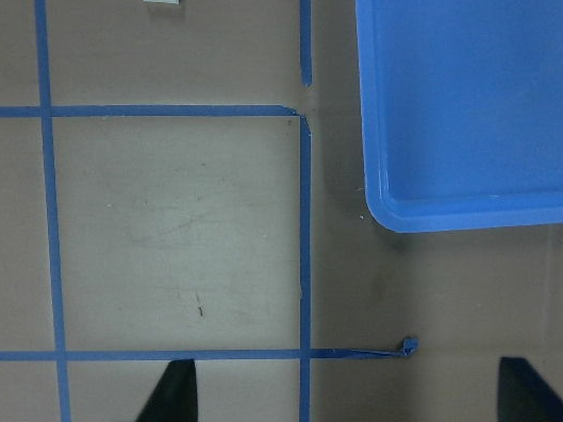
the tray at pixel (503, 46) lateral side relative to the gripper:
right
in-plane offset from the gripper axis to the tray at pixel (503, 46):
right 164 mm, then up 155 mm
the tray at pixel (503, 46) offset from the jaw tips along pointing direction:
309 mm
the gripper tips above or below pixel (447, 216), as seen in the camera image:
below
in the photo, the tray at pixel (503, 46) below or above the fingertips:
above
